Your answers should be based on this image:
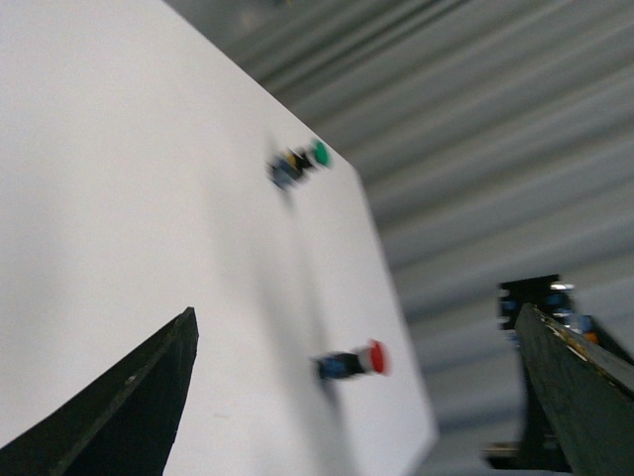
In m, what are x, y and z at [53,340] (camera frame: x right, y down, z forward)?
(-0.150, 0.055, 0.224)

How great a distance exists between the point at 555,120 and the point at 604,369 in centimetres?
102.8

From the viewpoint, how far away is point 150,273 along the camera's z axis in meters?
0.306

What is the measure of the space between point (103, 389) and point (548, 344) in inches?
3.55

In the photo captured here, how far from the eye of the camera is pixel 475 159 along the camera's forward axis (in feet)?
3.105

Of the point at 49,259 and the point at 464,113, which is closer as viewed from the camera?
the point at 49,259

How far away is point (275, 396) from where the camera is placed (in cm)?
37.3

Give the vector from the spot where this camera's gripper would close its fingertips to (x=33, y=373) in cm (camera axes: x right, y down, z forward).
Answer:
(-16.0, 4.8, 10.7)

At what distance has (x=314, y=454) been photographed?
386 millimetres

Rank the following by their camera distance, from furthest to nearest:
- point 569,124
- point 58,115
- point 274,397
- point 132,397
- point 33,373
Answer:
point 569,124
point 274,397
point 58,115
point 33,373
point 132,397

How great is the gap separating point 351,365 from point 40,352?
12.52 inches

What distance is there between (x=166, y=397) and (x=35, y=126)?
273 mm

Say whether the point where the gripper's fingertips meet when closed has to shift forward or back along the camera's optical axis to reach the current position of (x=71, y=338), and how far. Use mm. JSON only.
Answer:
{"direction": "forward", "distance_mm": 132}

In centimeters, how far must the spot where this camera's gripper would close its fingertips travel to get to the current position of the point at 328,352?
40.3

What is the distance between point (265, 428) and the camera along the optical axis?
0.343 meters

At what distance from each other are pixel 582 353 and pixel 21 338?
252 mm

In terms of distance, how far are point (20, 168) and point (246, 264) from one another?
0.219 metres

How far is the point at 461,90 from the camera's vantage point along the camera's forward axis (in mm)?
969

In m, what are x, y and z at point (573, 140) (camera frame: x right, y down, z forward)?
(0.590, -0.238, 0.902)

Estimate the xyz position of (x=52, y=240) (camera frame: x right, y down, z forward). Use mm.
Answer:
(-168, -2, 248)

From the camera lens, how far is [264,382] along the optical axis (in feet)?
1.202

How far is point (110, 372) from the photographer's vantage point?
7.4 centimetres

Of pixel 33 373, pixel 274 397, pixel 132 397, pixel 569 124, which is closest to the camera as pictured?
pixel 132 397

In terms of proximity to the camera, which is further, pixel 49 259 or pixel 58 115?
pixel 58 115

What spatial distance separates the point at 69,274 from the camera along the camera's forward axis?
249mm

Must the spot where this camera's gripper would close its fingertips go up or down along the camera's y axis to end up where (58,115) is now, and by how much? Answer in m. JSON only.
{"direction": "up", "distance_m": 0.117}
